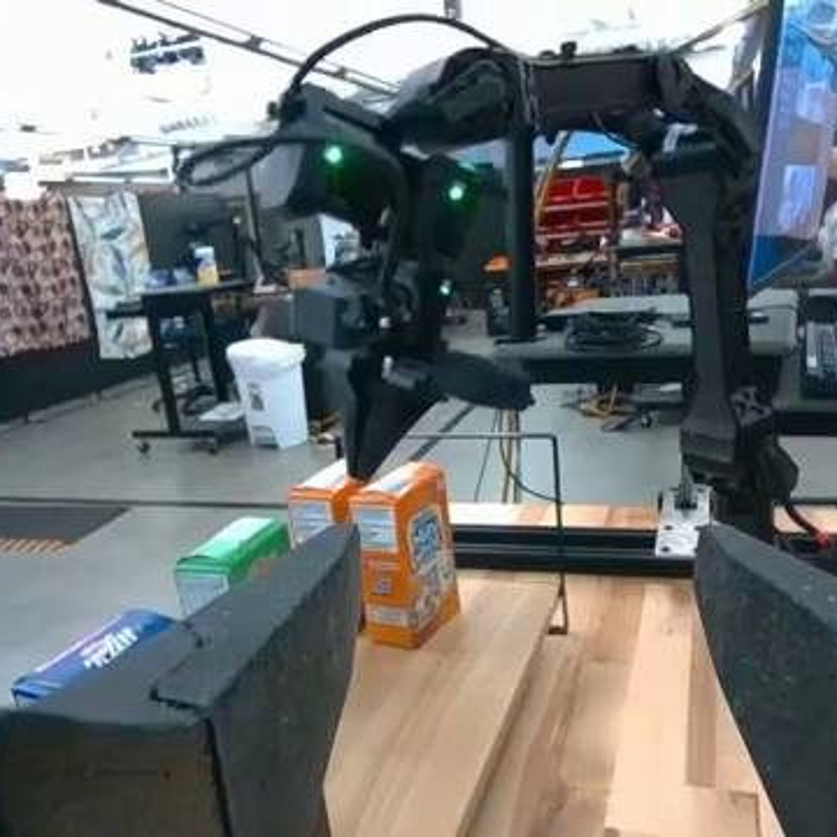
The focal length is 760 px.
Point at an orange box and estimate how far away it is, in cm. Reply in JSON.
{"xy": [401, 510], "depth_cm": 54.9}
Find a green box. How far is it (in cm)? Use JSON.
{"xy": [240, 549], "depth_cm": 47.8}
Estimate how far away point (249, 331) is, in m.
4.972
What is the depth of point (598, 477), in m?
3.360
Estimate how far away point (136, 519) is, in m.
3.483
